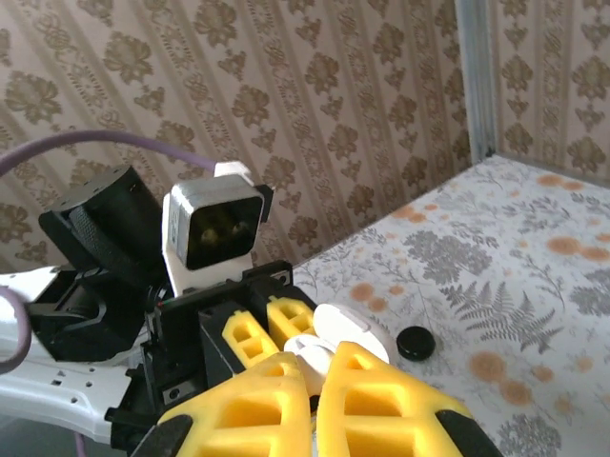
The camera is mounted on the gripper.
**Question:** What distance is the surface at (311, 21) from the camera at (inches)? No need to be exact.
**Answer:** 24

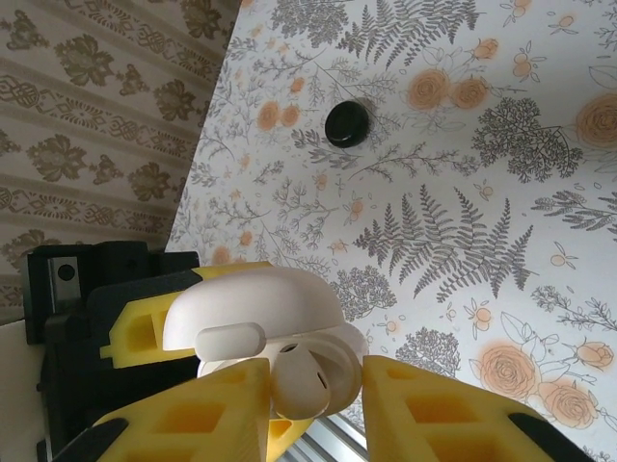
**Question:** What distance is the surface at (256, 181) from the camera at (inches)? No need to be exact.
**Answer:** 19

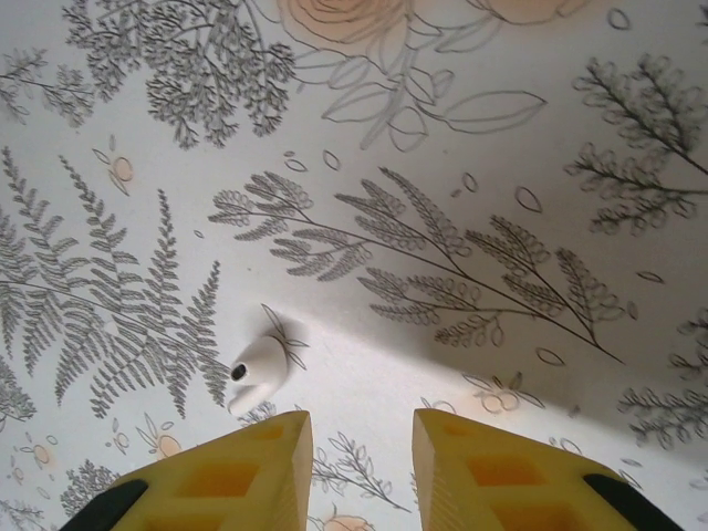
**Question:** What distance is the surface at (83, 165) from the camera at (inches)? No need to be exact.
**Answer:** 6

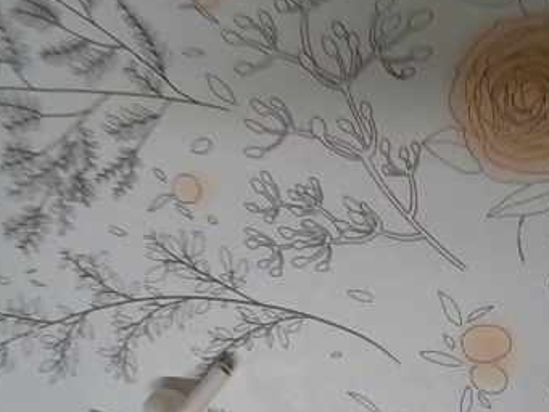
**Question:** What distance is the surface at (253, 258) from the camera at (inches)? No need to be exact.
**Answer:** 7

